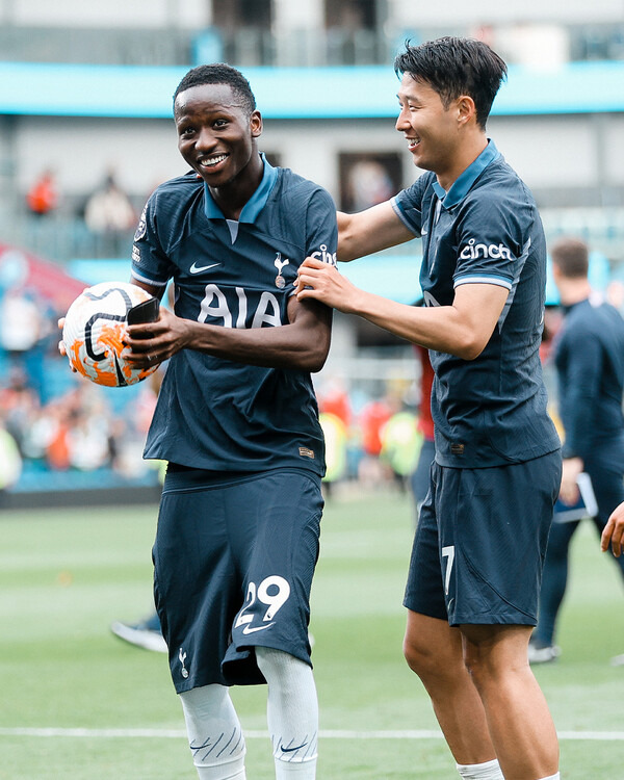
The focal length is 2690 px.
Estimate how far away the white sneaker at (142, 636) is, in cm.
1762.5
